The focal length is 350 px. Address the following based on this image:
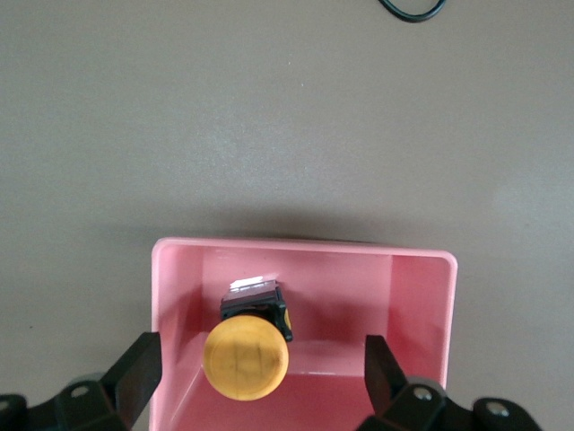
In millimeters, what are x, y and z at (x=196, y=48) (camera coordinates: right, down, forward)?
(-59, -108, 221)

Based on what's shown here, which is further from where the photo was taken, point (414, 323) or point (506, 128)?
point (506, 128)

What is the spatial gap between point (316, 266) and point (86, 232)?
0.502 feet

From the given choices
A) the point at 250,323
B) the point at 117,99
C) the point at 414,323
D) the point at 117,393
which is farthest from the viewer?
the point at 117,99

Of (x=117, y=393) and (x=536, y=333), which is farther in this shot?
(x=536, y=333)

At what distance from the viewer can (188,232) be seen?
229 mm

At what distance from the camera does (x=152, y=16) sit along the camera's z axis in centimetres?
21.9

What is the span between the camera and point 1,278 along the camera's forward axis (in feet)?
0.74

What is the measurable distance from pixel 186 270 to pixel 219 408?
0.272 ft

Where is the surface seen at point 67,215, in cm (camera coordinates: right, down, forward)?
(-14.5, -0.1, 22.6)

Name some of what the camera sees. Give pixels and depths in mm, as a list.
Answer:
- yellow button (245, 356): 152 mm

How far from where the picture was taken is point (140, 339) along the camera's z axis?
139mm

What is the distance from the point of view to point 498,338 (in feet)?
0.79

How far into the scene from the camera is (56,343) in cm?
23.1

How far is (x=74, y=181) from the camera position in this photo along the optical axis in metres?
0.23

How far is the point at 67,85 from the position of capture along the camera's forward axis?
22.1 centimetres

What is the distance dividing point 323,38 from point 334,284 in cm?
16.1

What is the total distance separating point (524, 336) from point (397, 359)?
0.324 feet
